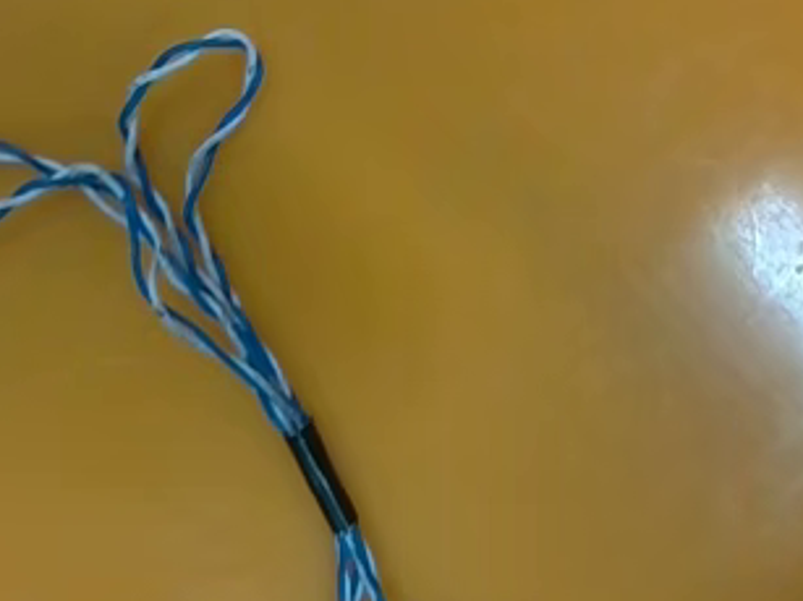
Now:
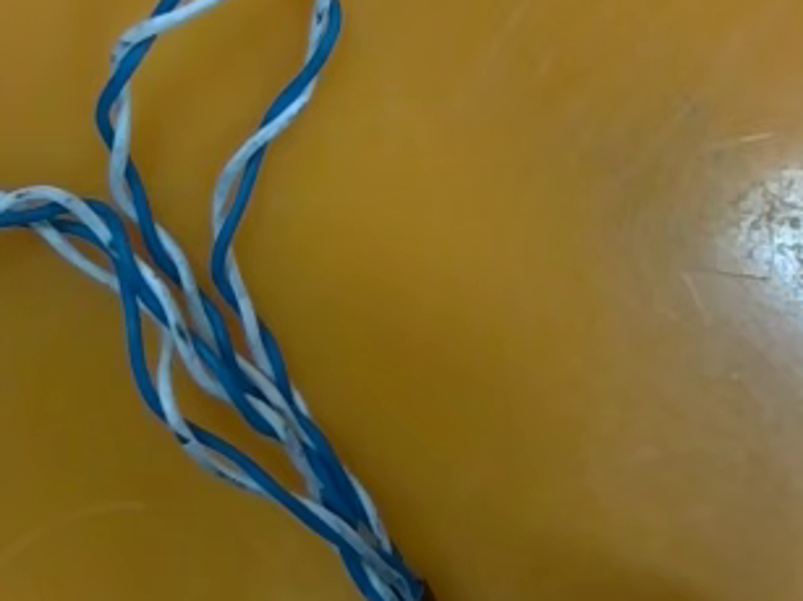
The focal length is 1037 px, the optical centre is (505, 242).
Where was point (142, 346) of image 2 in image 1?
[139, 259]
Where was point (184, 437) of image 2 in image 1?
[162, 313]
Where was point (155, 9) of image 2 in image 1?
[153, 64]
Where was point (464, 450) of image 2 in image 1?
[338, 336]
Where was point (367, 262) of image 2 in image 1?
[278, 216]
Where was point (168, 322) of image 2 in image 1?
[155, 246]
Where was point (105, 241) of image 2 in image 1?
[121, 197]
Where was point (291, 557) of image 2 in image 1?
[229, 396]
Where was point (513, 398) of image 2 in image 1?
[369, 305]
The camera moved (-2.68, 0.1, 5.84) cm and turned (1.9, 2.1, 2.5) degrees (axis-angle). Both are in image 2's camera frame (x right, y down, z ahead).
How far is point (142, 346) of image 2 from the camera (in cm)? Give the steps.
Match in image 1: (139, 259)
Lens distortion: small
Without the rotation = (139, 259) rotated by (-1.9, -2.1, -2.5) degrees = (97, 311)
Parallax in x = 97 - 142 = -45 px
Pixels from centre = 97 - 505 = -408 px
Depth = (focal length · move right - pixels from centre · move ahead) / parallax = (1037 · (-2.68) - (-408) · 5.84) / (-45) = (-2779.16 - (-2382.72)) / (-45) = -396.44 / (-45) = 8.8 cm
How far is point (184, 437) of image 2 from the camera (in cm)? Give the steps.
Match in image 1: (162, 313)
Lens distortion: small
Without the rotation = (162, 313) rotated by (-1.9, -2.1, -2.5) degrees = (122, 365)
Parallax in y = 365 - 437 = -72 px
Pixels from centre = 365 - 242 = 123 px
Depth = (focal length · move down - pixels from centre · move ahead) / parallax = (1037 · 0.1 - 123 · 5.84) / (-72) = (103.7 - 718.32) / (-72) = -614.62 / (-72) = 8.5 cm
